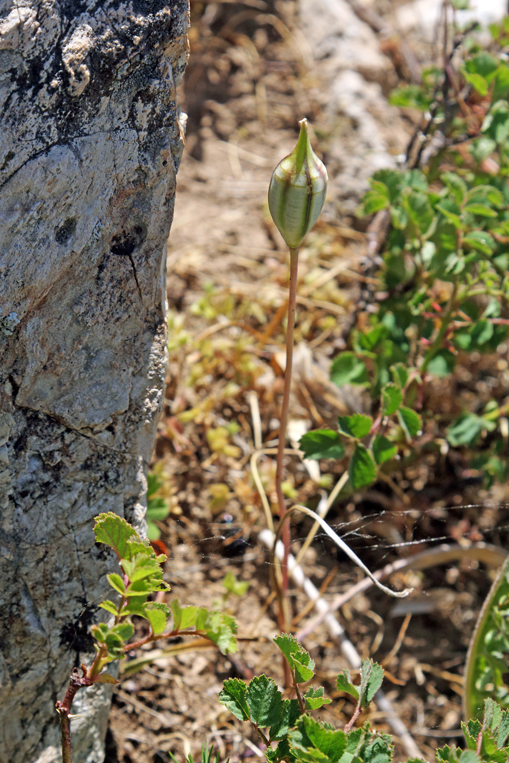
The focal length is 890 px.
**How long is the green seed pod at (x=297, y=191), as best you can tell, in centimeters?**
I'd guess 3.4 centimeters.

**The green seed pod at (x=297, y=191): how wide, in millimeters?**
Best guess: 15 millimeters.

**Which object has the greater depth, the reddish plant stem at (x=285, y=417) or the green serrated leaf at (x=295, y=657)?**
Looks like the reddish plant stem.

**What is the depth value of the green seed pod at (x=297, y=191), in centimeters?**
About 23.5 centimeters from the camera.

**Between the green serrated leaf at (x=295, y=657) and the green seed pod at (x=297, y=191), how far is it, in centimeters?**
Looks like 12.2 centimeters.

